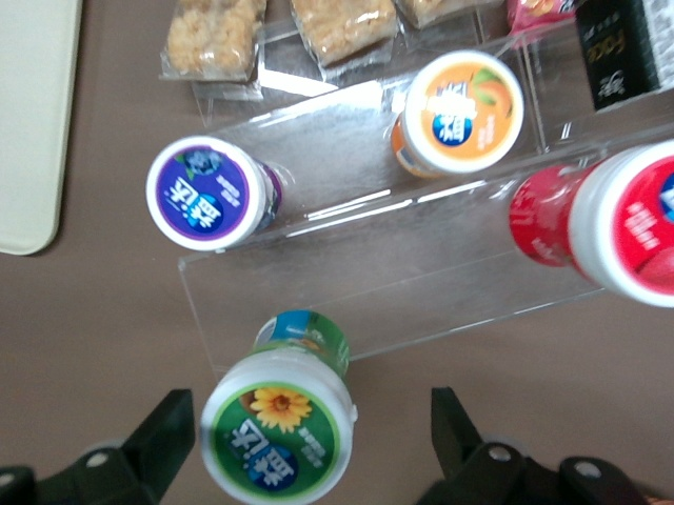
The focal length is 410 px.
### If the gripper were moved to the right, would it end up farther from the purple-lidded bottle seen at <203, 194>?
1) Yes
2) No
1) Yes

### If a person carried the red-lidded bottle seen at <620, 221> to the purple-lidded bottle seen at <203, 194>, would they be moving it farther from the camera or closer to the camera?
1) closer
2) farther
2) farther

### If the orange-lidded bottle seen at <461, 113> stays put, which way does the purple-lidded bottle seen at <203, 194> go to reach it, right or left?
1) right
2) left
1) right

